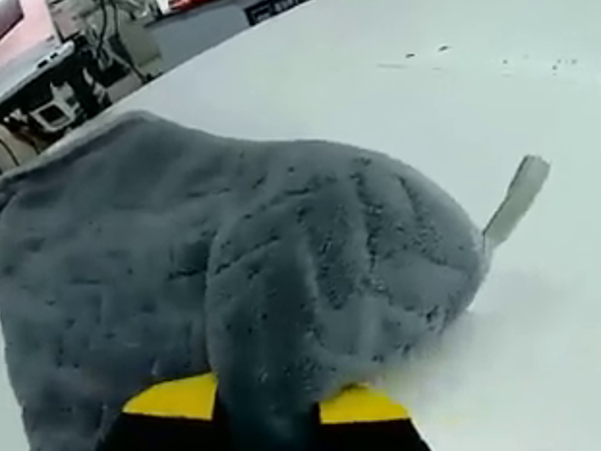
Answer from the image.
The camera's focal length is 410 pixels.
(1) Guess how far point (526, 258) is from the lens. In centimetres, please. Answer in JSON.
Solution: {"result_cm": 15.0}
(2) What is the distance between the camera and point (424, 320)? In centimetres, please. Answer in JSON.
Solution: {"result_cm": 10.8}
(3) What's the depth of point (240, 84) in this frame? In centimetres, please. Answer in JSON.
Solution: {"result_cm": 45.3}
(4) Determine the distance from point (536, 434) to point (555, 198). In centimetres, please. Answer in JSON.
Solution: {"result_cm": 11.3}
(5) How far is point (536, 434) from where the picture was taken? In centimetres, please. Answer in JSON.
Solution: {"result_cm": 9.9}
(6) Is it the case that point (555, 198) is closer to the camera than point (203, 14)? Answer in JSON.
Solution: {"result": true}
